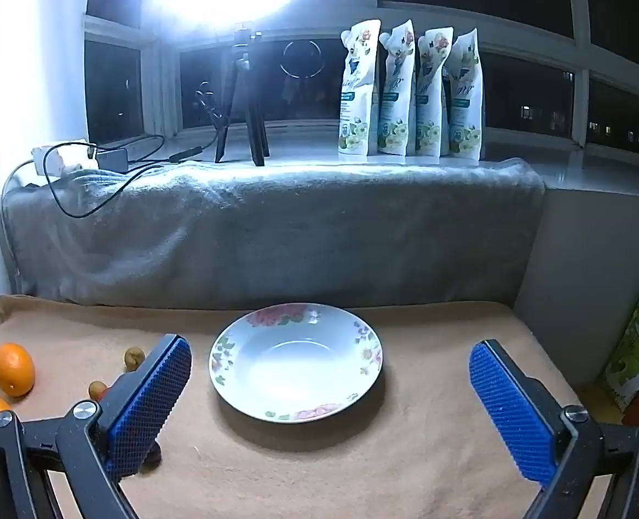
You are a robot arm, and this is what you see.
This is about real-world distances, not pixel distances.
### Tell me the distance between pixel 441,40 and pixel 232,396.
57.0 cm

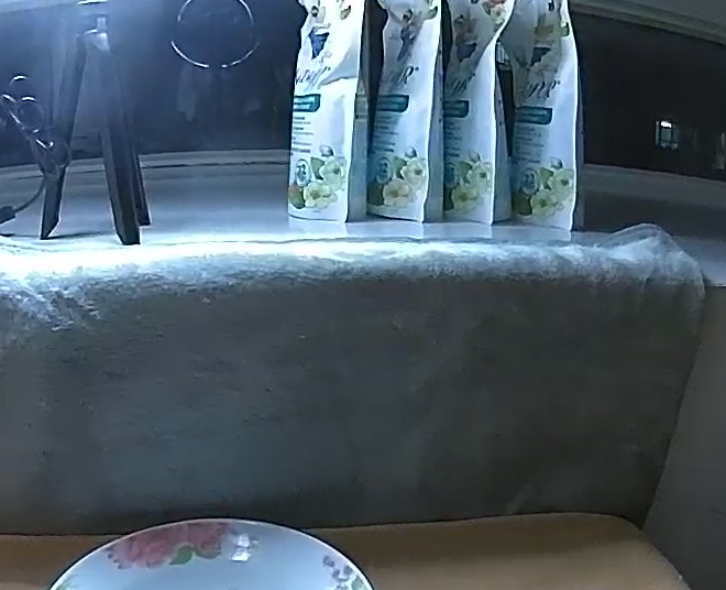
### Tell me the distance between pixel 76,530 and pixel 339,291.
22.2 cm

